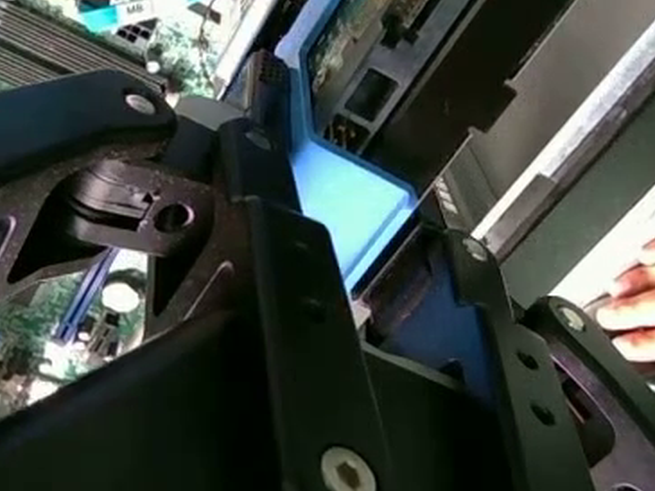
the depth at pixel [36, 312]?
About 390 mm.

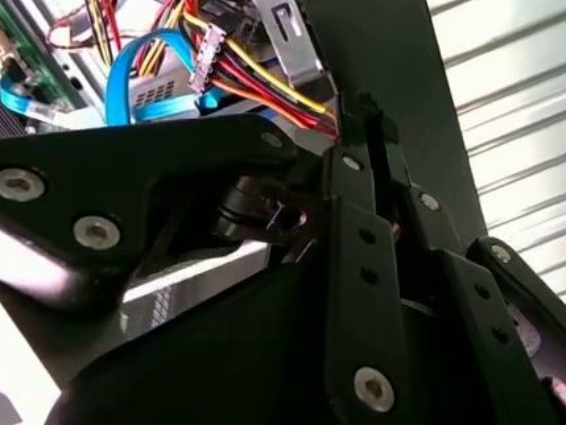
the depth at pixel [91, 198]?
About 78 mm.

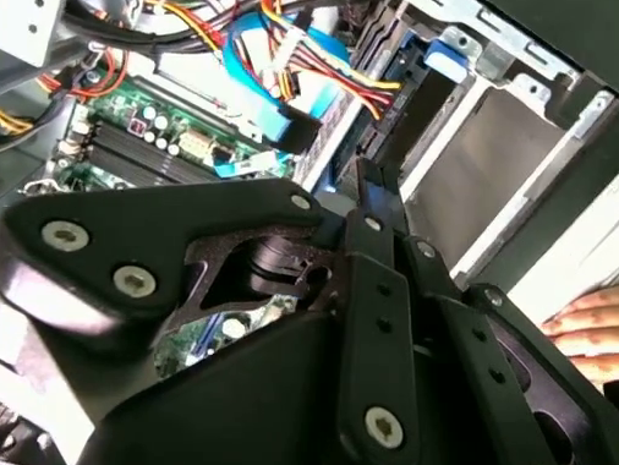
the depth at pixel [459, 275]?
About 223 mm.

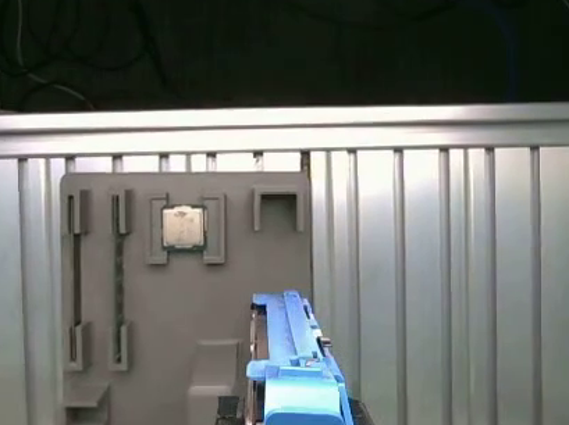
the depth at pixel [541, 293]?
About 488 mm.

